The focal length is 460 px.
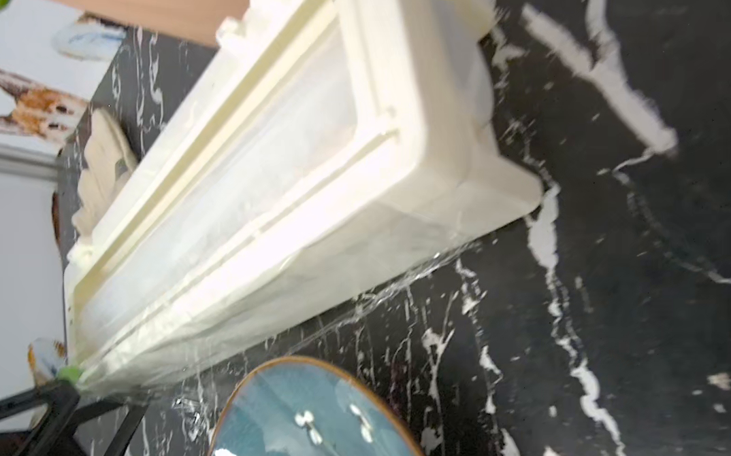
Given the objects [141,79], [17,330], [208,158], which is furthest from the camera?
[17,330]

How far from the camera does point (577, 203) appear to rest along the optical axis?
0.162 m

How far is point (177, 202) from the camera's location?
0.256 m

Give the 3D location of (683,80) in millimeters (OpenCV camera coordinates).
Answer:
(101, -43, 142)

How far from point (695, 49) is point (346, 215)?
0.119 meters

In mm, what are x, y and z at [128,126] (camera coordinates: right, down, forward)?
(-246, -95, 534)

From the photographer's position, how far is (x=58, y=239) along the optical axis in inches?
30.58

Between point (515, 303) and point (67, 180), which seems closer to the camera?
point (515, 303)

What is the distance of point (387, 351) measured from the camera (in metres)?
0.223

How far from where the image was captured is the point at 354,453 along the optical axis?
0.690ft

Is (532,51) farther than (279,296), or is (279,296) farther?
(279,296)

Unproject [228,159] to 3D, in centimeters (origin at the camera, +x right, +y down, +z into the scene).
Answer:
(-5.9, -2.6, 21.5)

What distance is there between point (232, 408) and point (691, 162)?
0.820 ft

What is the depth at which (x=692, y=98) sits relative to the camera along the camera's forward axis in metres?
0.140

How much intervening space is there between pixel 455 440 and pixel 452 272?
6.9cm

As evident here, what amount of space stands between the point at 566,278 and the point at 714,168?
2.16 inches

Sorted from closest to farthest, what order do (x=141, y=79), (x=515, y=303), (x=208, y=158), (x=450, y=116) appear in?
(x=450, y=116), (x=515, y=303), (x=208, y=158), (x=141, y=79)

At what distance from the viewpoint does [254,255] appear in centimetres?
17.4

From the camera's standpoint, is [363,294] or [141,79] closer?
[363,294]

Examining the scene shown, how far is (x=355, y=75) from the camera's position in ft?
0.447

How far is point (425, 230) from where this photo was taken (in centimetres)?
16.5

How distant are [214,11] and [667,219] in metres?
0.258

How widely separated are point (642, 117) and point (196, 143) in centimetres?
18.4
